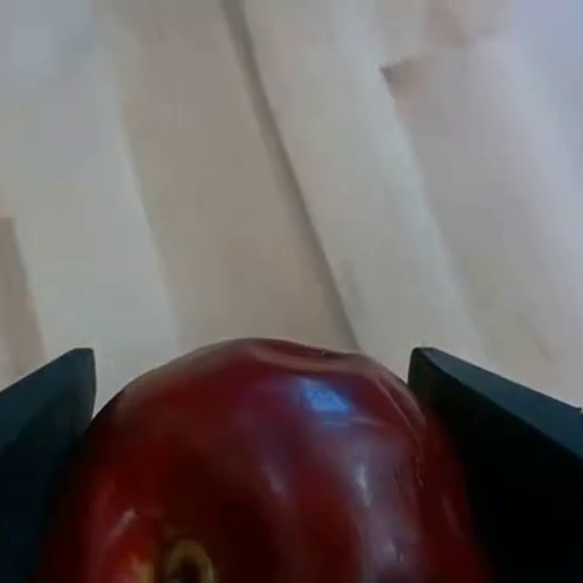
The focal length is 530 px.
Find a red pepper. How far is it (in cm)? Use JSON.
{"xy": [268, 472], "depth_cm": 6.9}
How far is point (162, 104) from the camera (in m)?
0.181
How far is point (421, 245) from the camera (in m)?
0.167
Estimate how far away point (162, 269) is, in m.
0.173
